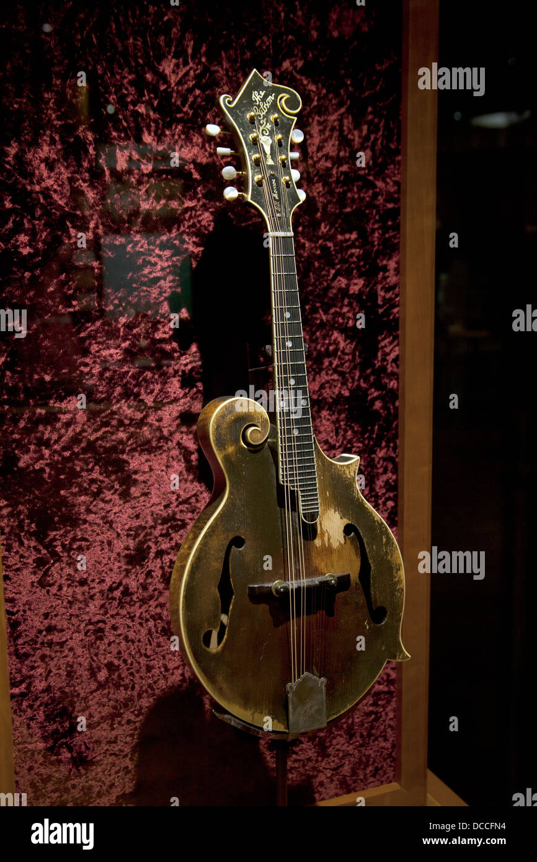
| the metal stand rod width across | 0.4 inches. |
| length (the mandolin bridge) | 4.1 inches. |
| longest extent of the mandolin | 26.3 inches. |
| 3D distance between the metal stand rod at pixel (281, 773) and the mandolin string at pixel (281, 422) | 15.0 inches. |
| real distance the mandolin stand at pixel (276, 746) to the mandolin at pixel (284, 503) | 10.2 inches. |
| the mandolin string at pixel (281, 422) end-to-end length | 22.3 inches. |
